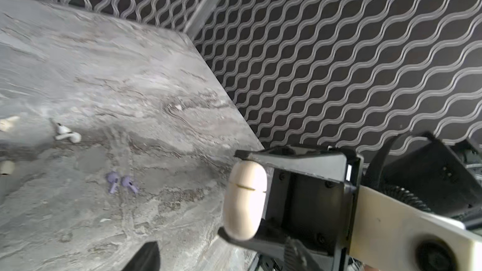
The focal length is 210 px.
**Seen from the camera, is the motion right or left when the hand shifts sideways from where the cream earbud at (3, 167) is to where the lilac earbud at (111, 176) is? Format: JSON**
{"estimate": "right"}

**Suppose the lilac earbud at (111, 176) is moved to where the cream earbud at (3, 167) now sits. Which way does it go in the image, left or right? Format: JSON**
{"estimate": "left"}

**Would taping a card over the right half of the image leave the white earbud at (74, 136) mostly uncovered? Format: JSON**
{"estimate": "yes"}

